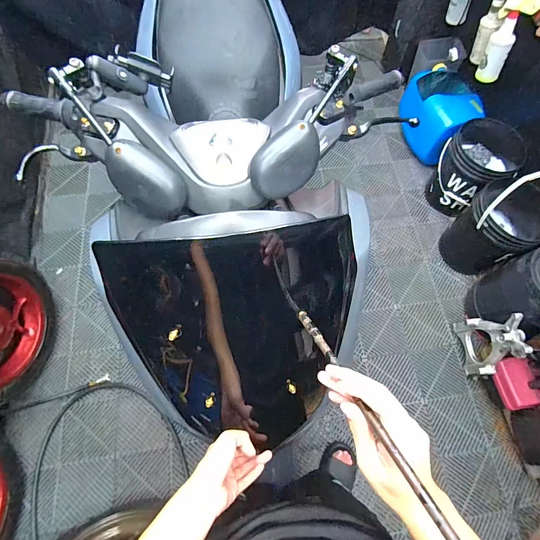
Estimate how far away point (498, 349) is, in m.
1.25
